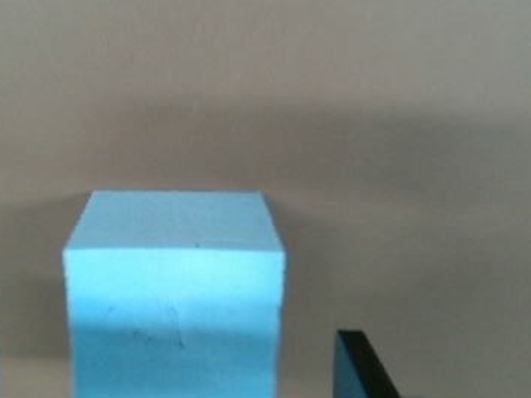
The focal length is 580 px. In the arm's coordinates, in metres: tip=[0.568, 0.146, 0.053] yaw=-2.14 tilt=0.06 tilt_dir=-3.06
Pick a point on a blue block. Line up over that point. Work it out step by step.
Blue block: pixel (174, 334)
Where the gripper would land: (170, 343)
Error right in the image ≈ 0.001 m
Error up in the image ≈ 0.003 m
Image right, in the arm's axes = (cos(yaw), sin(yaw)) = (cos(-2.14), sin(-2.14)) = (-0.539, -0.842)
Image up, in the arm's axes = (-sin(yaw), cos(yaw)) = (0.842, -0.539)
Move = error right × image right + error up × image up = 0.001 × (-0.539, -0.842) + 0.003 × (0.842, -0.539) = (0.002, -0.002) m
Goal = tip + move = (0.568, 0.146) + (0.002, -0.002) = (0.570, 0.144) m
Distance to move = √(0.002² + (-0.002)²) = 0.003 m
Already lined up (within 0.02 m)? 0.003 < 0.02, so yes
